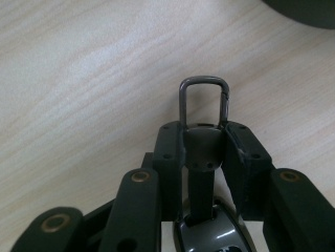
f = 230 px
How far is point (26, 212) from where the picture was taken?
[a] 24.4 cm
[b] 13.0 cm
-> b
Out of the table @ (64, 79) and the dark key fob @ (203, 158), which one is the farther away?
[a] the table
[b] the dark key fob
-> a
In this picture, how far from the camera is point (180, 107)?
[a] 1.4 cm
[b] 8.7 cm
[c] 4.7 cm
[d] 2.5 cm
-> b
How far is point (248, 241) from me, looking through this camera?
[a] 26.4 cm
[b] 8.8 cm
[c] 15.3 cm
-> b
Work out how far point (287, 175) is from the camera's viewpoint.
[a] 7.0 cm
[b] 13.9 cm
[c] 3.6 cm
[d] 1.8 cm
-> a
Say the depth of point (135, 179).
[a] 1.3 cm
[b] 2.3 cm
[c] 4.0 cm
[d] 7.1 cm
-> d
